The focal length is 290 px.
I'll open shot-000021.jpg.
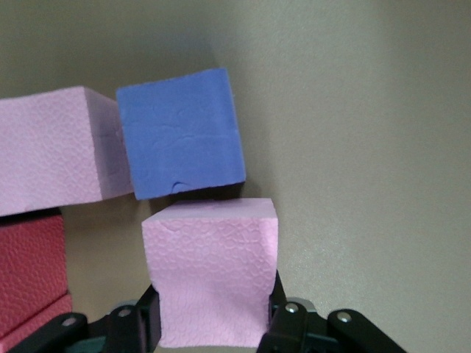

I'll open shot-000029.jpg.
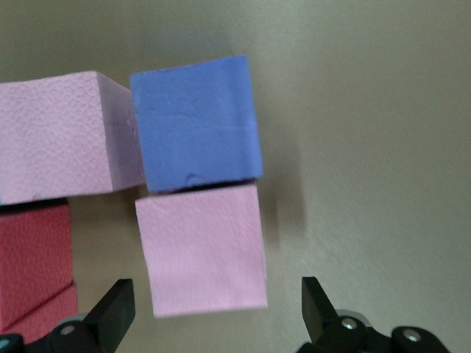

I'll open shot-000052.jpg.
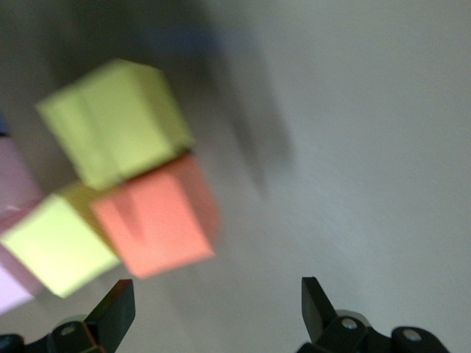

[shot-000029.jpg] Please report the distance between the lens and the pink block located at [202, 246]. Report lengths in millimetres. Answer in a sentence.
The z-distance from the camera to the pink block located at [202, 246] is 140 mm.
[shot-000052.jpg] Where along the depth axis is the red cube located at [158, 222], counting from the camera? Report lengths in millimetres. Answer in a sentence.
The camera is separated from the red cube located at [158, 222] by 173 mm.
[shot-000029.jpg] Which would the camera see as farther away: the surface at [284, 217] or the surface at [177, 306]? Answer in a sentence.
For the surface at [284, 217] versus the surface at [177, 306], the deeper object is the surface at [284, 217].
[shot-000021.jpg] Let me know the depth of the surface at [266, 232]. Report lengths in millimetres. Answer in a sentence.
The camera sees the surface at [266, 232] at a depth of 123 mm.
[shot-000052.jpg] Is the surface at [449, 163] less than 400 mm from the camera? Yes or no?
Yes.
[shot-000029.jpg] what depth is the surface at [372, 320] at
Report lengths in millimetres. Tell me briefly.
The surface at [372, 320] is at a depth of 198 mm.
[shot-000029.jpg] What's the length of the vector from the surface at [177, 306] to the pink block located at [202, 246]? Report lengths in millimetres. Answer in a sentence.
The real-world distance between the surface at [177, 306] and the pink block located at [202, 246] is approximately 34 mm.
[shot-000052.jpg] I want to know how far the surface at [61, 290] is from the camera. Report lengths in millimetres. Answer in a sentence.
The picture puts the surface at [61, 290] at a depth of 206 mm.
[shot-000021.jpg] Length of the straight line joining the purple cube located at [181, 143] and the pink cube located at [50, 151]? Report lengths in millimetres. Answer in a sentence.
Between the purple cube located at [181, 143] and the pink cube located at [50, 151], the distance is 67 mm.
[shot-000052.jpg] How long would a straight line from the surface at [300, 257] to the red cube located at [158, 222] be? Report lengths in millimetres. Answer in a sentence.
The 3D distance between the surface at [300, 257] and the red cube located at [158, 222] comes to 140 mm.
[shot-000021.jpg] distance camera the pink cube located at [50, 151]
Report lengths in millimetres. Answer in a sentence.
From the lens, the pink cube located at [50, 151] is about 144 mm away.
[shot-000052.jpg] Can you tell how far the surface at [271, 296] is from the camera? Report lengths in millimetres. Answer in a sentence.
The camera sees the surface at [271, 296] at a depth of 269 mm.
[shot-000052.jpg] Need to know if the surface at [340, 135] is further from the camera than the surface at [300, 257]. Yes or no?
No.
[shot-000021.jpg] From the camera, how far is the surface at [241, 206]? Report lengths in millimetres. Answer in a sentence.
The camera is separated from the surface at [241, 206] by 159 mm.
